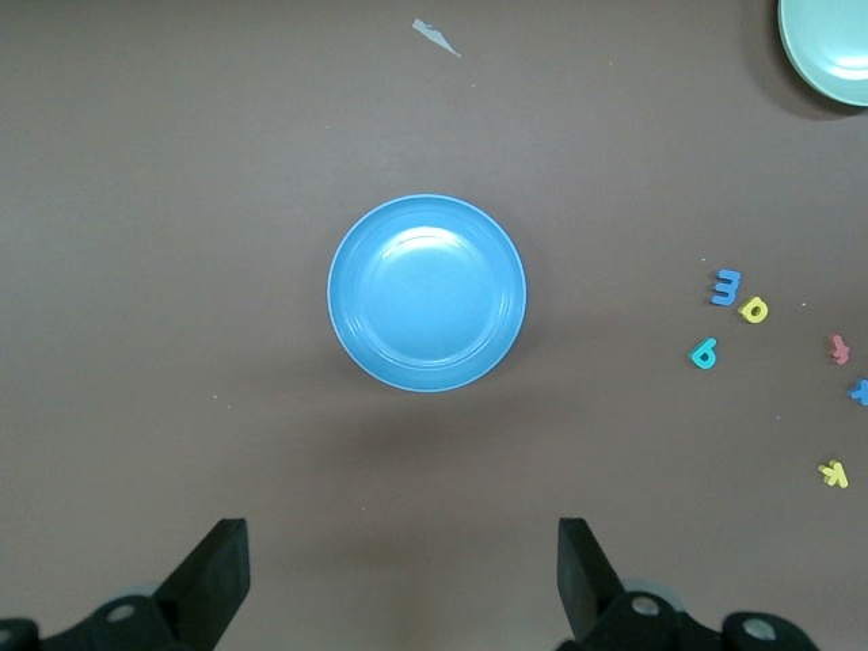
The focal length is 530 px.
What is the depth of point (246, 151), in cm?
51.8
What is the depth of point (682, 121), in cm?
52.6
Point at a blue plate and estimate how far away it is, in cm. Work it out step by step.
Position in the image: (426, 277)
Edges: (328, 292), (525, 292)
Apparent size = 525 - 328 = 197 px
Real size ≈ 19.6 cm
Depth = focal length * real size / apparent size = 530 * 19.6 / 197 = 52.7 cm
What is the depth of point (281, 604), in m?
0.603
